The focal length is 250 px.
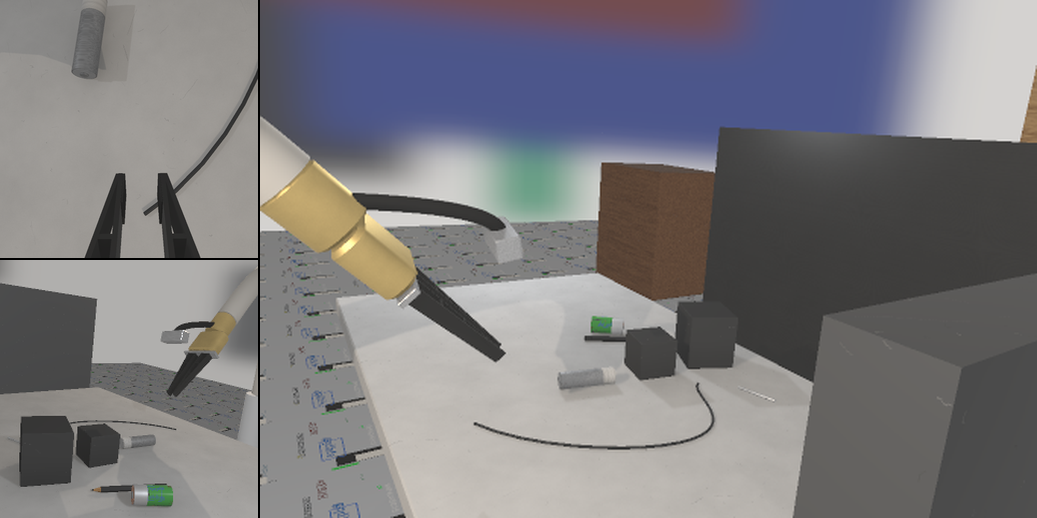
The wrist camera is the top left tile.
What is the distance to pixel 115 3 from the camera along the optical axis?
0.740 feet

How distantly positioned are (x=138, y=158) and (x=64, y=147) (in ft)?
0.203

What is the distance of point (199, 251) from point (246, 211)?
44mm

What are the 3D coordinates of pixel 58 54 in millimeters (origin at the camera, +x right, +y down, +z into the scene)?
(-63, -68, 225)

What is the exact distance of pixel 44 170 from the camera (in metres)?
0.204

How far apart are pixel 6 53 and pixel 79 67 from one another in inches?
3.48

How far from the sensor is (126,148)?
19.6cm

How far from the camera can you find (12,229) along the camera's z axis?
0.199 metres

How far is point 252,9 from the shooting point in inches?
7.92

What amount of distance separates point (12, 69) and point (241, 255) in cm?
24.1

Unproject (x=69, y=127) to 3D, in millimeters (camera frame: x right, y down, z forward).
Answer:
(-50, -2, 208)

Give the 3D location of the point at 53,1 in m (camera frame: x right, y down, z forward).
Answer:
(-0.072, -0.121, 0.238)

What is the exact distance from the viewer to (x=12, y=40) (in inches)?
9.32

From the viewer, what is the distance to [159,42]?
210 millimetres

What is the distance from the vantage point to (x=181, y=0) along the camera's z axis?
214 mm

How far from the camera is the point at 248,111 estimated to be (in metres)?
0.185
